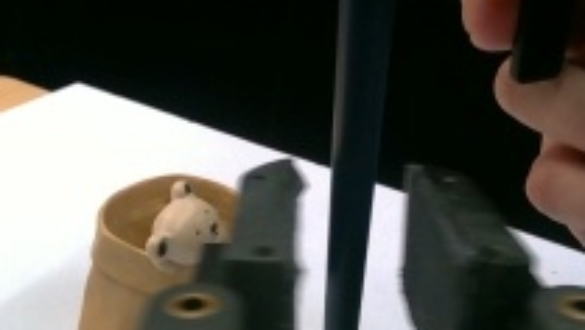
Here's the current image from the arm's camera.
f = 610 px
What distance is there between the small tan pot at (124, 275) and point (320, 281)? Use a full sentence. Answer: Going straight from the small tan pot at (124, 275) to point (320, 281) covers 0.158 meters.
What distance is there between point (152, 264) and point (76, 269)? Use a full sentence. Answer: Going straight from point (152, 264) to point (76, 269) covers 0.124 meters.
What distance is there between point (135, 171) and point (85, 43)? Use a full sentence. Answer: Going straight from point (135, 171) to point (85, 43) covers 0.906 meters.
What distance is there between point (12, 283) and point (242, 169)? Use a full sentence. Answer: Going straight from point (12, 283) to point (242, 169) covers 0.207 meters.
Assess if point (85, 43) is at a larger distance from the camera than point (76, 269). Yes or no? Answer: yes
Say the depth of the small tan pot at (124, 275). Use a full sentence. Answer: The camera sees the small tan pot at (124, 275) at a depth of 0.251 meters.
